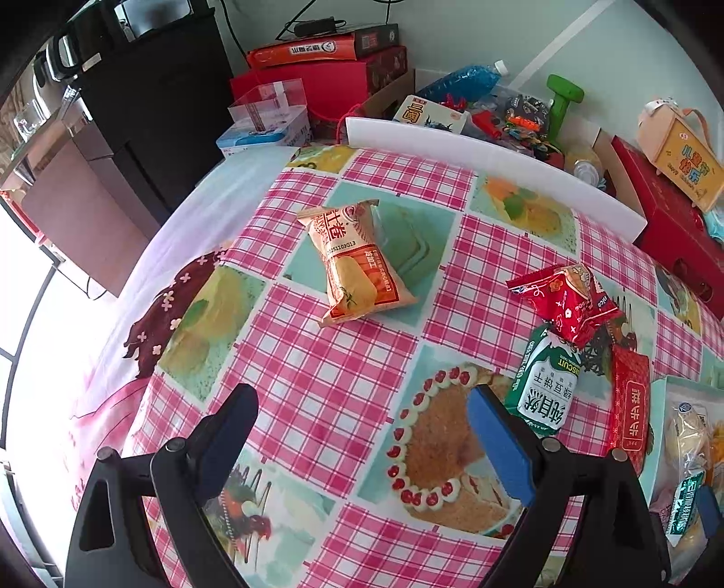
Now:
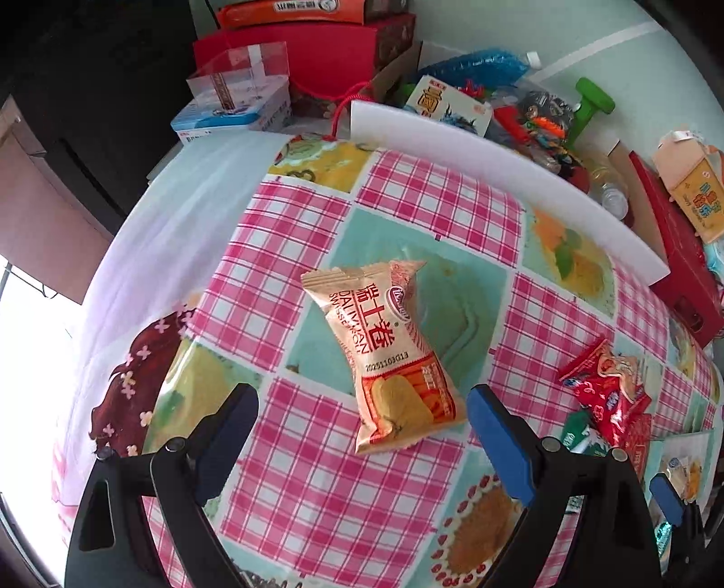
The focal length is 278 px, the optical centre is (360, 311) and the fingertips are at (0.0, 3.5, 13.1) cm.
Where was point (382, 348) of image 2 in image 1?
[337, 238]
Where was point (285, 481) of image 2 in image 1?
[268, 360]
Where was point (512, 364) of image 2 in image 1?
[463, 279]
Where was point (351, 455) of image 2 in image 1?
[320, 337]
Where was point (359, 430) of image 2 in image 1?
[326, 313]
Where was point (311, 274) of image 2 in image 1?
[303, 211]
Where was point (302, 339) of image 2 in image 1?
[297, 258]
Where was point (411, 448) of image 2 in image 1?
[369, 335]
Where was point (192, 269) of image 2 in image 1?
[228, 227]
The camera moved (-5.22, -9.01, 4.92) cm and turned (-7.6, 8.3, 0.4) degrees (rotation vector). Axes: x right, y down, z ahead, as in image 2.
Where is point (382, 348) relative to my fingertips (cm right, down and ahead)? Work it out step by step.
In image 1: (337, 238)
Lens distortion: small
Without the rotation = (337, 238) rotated by (7.6, -8.3, -0.4) degrees = (293, 195)
Parallax in y = 195 − 348 = -153 px
Pixels from centre = 195 − 311 = -116 px
Depth = (focal length × move down − pixels from centre × move ahead) ÷ parallax = (278 × (-9.01) − (-116) × 4.92) ÷ (-153) = (-2504.78 − (-570.72)) ÷ (-153) = -1934.06 ÷ (-153) = 12.6 cm
Right of the camera = (x − centre x) × depth ÷ focal length = (382 − 360) × 12.6 ÷ 278 = 1.0 cm
Down from the camera = (y − centre y) × depth ÷ focal length = (348 − 311) × 12.6 ÷ 278 = 1.7 cm
Offset = (right, down, depth) − fingertips = (1.0, 1.7, 12.6) − (0.0, 3.5, 13.1) = (1.0, -1.8, -0.5) cm
Would the fingertips close on that exact spot? no
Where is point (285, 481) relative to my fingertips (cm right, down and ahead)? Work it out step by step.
In image 1: (268, 360)
Lens distortion: too large to triangulate
Depth by eye ≈ 13.9 cm
Right of the camera ≈ -4.5 cm
Down from the camera ≈ 10.2 cm
Offset = (right, down, depth) − fingertips = (-4.5, 10.2, 13.9) − (0.0, 3.5, 13.1) = (-4.5, 6.7, 0.8) cm
Would the fingertips close on that exact spot? no
